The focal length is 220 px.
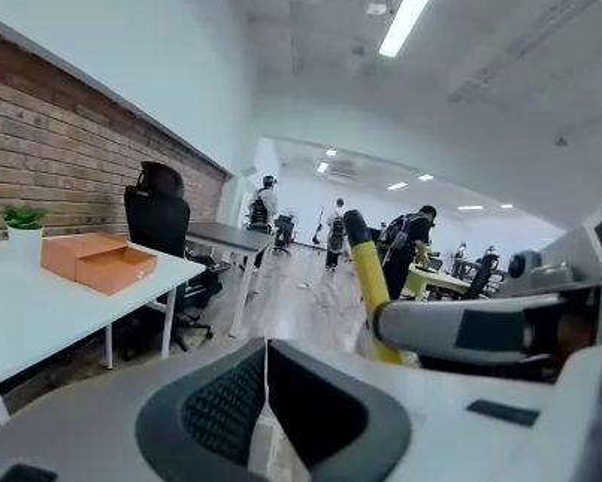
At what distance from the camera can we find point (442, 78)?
252.5 centimetres

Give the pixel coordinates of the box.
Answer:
[99, 264]

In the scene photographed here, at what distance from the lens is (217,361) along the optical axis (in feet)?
0.26

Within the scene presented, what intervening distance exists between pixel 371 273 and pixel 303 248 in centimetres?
528.8

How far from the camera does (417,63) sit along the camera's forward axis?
2375 millimetres

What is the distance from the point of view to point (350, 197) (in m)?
5.37

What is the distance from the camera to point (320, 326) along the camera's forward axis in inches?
95.90

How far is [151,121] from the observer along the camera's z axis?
108.4cm

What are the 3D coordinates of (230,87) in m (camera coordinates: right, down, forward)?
(-0.694, -1.619, 1.978)

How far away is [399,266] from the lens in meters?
2.72

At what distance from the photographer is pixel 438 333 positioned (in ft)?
0.33

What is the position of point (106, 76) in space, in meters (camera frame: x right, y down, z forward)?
(-0.823, -0.721, 0.613)

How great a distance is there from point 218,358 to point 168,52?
1.62 m

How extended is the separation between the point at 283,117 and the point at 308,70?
86.6 cm

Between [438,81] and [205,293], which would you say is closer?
[205,293]

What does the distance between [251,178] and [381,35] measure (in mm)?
2693

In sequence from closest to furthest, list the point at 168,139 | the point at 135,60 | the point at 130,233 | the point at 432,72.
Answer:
the point at 135,60
the point at 130,233
the point at 168,139
the point at 432,72

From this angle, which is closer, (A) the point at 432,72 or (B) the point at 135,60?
(B) the point at 135,60
